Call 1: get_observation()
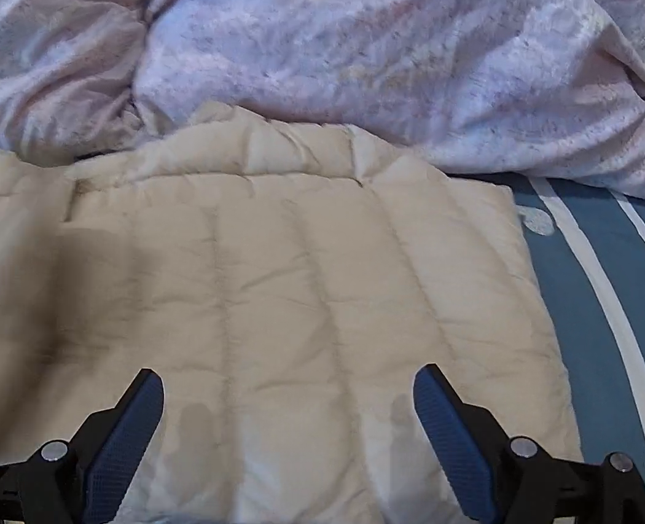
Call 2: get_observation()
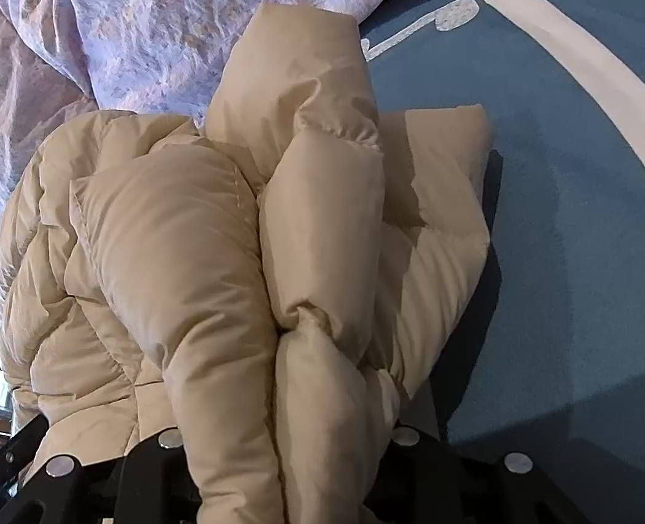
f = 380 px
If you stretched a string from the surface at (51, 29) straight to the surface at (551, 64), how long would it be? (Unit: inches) 14.8 in
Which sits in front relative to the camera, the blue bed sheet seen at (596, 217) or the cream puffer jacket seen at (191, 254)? The cream puffer jacket
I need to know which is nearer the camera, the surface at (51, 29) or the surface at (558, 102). The surface at (558, 102)
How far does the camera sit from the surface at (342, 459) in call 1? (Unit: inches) 4.8 in
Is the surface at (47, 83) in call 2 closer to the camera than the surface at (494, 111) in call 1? No
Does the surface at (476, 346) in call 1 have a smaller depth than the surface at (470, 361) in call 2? No
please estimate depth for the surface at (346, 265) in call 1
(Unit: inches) 7.2 in
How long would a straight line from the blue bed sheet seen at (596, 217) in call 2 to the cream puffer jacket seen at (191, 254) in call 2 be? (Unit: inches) 4.8 in
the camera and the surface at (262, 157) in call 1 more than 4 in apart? Yes
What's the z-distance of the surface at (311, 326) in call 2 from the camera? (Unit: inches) 2.8 in
